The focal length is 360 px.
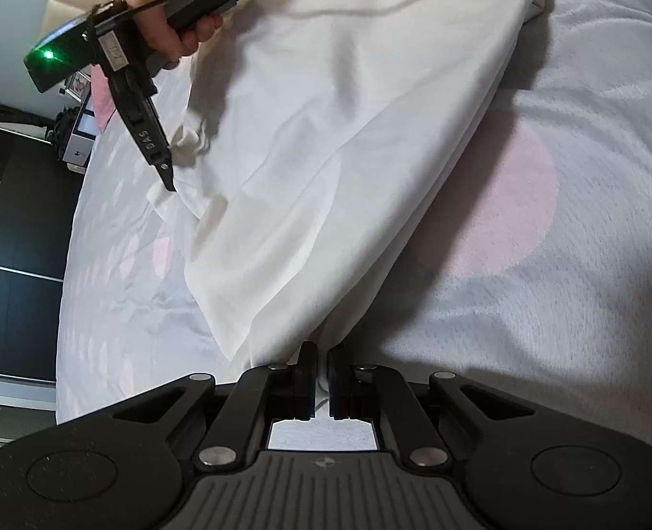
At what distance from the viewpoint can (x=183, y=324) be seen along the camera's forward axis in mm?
269

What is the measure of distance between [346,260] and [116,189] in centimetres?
68.3

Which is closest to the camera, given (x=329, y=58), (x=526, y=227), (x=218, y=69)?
(x=526, y=227)

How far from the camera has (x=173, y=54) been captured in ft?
0.768

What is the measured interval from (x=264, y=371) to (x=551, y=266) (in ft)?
0.328

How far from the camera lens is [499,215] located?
0.121 metres

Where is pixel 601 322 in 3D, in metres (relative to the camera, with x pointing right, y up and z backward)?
(0.088, -0.018, -0.089)

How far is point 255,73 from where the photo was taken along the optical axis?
226 mm

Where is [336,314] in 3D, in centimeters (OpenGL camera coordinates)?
(0.4, -1.9, -13.5)

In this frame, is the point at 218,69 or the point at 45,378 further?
the point at 45,378

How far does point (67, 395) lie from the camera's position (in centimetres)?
82.8

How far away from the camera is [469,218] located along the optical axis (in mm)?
130

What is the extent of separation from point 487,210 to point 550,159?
32 mm

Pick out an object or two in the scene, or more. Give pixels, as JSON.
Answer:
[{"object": "white garment", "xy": [323, 147]}]

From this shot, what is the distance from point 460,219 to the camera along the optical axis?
13.2cm

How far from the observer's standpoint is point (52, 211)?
185.6 centimetres

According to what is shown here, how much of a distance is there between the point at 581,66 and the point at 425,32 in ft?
0.254

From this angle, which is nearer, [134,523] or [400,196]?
[134,523]
